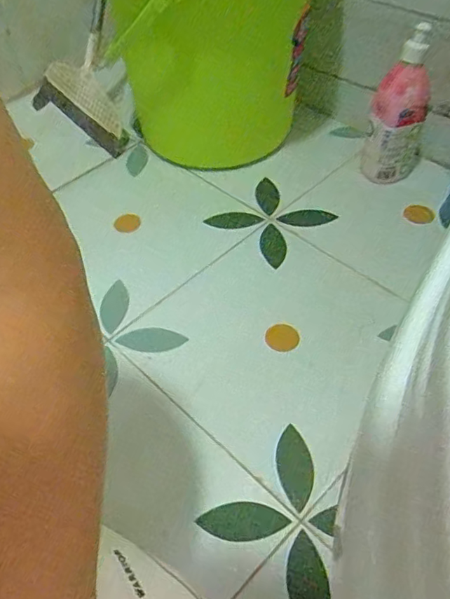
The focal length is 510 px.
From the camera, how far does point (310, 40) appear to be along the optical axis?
0.789 m

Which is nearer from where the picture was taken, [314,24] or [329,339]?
[329,339]

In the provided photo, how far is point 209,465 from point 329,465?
0.121m

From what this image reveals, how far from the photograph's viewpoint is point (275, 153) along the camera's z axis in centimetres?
83.7

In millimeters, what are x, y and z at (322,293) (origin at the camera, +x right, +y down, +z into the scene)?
(125, -7, 671)

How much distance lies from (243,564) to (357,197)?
542 millimetres

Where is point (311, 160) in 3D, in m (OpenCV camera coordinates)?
(0.138, -0.223, 0.838)

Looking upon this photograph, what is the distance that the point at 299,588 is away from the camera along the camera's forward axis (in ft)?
1.484

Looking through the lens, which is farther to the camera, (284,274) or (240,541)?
(284,274)

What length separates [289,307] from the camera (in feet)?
2.167

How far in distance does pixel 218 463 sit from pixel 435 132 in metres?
0.532

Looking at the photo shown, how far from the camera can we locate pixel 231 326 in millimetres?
647

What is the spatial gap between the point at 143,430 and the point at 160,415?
0.080 feet

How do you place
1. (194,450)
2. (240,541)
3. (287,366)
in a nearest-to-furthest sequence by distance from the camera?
(240,541), (194,450), (287,366)

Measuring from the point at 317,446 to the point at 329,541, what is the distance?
91 mm

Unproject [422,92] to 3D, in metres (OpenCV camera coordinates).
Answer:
(0.252, -0.265, 0.678)

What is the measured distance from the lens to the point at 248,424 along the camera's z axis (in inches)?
21.90

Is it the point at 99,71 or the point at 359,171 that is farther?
the point at 99,71

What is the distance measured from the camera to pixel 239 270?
71.1cm

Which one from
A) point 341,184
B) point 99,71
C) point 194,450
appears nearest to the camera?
point 194,450

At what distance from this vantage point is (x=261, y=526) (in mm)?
486

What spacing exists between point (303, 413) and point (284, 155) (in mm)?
445

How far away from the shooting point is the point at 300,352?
61.6 centimetres
